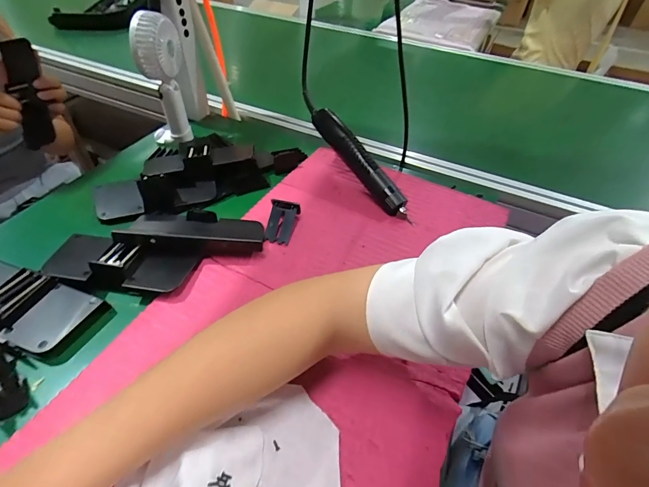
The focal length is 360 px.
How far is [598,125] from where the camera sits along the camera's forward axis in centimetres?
117.5

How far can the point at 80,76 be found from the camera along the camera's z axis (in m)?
0.83

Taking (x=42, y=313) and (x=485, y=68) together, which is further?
(x=485, y=68)

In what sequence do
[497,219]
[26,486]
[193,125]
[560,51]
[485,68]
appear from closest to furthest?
[26,486] → [497,219] → [193,125] → [485,68] → [560,51]

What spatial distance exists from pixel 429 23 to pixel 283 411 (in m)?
1.27

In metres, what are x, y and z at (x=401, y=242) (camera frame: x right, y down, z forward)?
(0.101, -0.001, 0.463)

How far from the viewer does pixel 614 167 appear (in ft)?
4.39

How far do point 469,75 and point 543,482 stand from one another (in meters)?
1.06

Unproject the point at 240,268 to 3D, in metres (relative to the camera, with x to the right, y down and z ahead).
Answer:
(-0.100, 0.030, 0.424)

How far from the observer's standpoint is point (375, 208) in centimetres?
50.7

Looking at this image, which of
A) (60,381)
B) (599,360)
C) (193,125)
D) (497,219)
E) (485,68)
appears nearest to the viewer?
(599,360)

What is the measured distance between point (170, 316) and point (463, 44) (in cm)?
110.1

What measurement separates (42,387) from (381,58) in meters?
1.12

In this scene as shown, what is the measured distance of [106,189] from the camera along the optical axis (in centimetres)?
49.8

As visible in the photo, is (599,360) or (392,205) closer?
(599,360)

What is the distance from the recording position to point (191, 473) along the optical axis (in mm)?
266

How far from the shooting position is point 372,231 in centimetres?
47.5

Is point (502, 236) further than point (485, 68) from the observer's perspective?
No

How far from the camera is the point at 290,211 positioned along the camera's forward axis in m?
0.47

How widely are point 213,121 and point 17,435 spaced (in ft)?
1.82

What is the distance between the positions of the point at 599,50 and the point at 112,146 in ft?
6.82

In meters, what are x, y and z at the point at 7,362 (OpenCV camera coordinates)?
(-0.302, 0.113, 0.338)

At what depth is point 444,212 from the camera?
51.8cm
